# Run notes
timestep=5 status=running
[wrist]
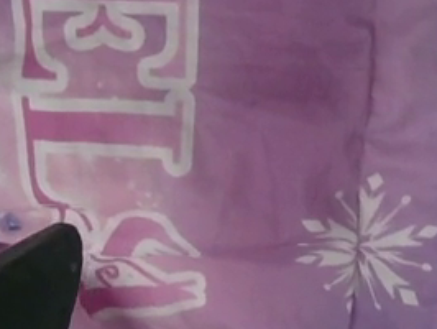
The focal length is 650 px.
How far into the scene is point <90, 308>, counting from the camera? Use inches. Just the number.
14.4
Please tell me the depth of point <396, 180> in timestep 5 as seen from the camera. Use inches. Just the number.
10.7
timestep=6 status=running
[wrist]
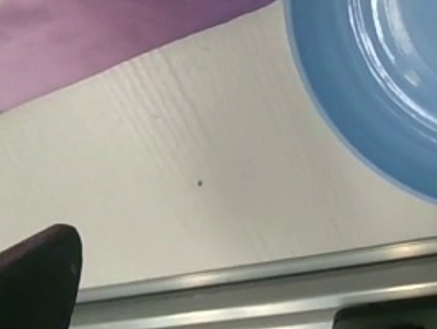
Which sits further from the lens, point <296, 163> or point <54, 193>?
point <54, 193>
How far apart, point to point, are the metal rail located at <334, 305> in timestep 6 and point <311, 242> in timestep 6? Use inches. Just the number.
1.8
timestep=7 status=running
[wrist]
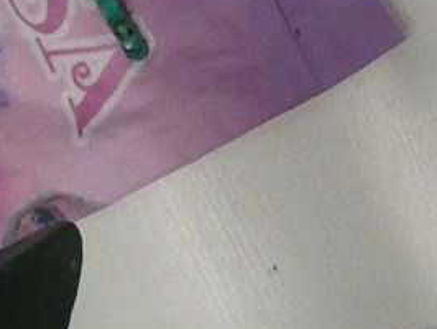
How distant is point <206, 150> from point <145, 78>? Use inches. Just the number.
2.1
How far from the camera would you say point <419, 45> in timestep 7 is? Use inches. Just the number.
12.1
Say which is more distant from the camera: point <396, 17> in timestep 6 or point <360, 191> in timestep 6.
point <360, 191> in timestep 6
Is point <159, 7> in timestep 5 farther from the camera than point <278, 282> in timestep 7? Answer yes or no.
no
